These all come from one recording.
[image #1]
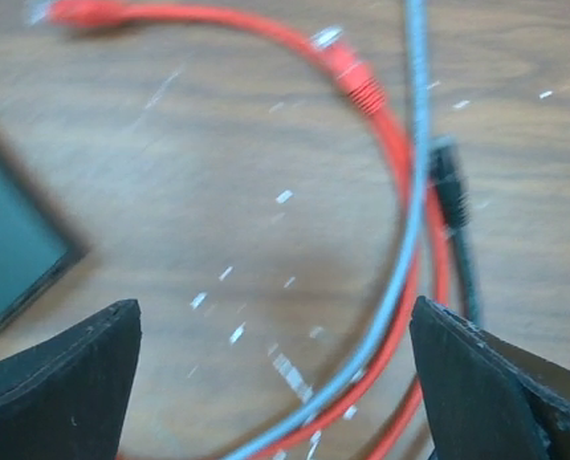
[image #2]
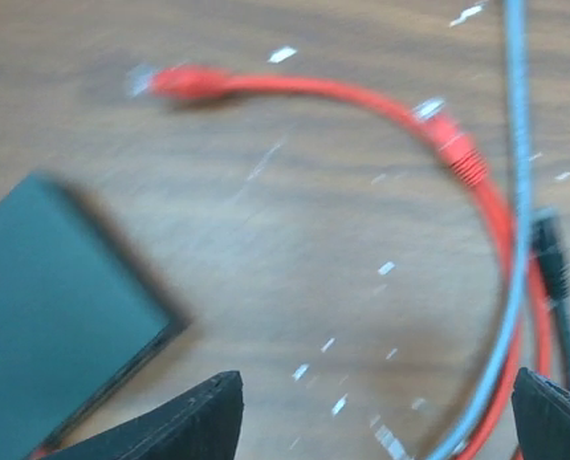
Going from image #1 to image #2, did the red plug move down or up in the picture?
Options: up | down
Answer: down
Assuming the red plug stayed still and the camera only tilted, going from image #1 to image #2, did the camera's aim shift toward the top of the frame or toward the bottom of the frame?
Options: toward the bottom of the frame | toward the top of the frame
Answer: toward the top of the frame
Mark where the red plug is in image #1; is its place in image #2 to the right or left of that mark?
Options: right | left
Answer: right
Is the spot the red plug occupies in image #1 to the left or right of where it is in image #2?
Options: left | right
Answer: left
